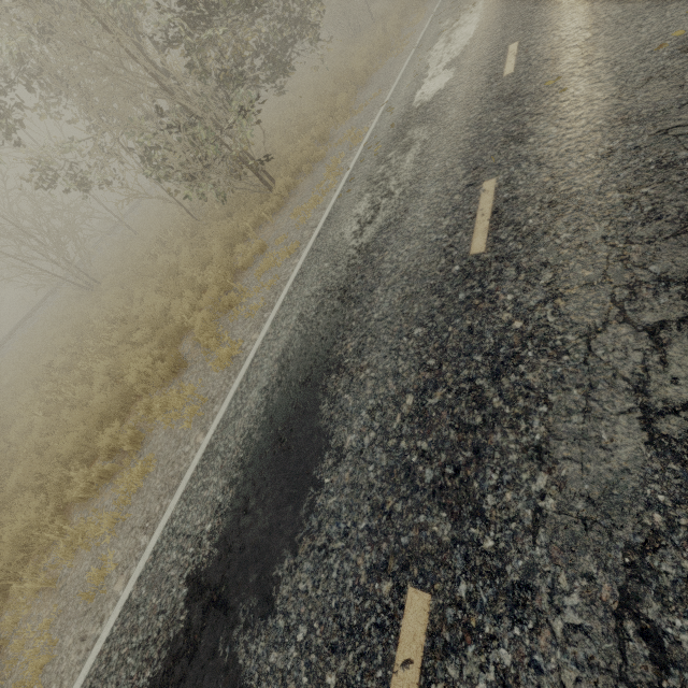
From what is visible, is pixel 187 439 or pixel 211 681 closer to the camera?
pixel 211 681

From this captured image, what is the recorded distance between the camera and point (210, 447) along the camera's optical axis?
193 inches

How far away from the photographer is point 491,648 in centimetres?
207

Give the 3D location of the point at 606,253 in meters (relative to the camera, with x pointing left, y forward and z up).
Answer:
(-2.47, 3.23, 0.85)

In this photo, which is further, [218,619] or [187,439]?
[187,439]

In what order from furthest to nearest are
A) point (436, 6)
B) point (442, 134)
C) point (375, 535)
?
point (436, 6), point (442, 134), point (375, 535)

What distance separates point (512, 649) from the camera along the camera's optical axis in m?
2.02

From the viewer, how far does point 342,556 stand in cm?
288

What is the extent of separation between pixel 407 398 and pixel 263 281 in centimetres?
533

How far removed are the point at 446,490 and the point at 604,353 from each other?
1.66 meters

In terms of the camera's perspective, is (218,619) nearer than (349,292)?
Yes

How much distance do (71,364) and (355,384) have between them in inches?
497

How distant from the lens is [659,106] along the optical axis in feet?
13.1

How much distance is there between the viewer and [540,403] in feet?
9.02

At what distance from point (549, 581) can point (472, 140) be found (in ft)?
20.4

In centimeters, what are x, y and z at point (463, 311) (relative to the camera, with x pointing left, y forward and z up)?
(-130, 372, 35)

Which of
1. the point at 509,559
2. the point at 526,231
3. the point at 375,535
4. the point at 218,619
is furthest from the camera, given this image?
the point at 526,231

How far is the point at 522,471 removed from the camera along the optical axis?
2.53 m

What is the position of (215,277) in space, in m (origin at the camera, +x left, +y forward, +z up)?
(3.03, 8.11, 1.56)

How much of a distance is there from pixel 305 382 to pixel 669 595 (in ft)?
11.8

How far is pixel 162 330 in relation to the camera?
8.12 meters

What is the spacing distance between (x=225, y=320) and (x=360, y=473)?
5.47 m

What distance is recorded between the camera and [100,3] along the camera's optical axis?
332 inches
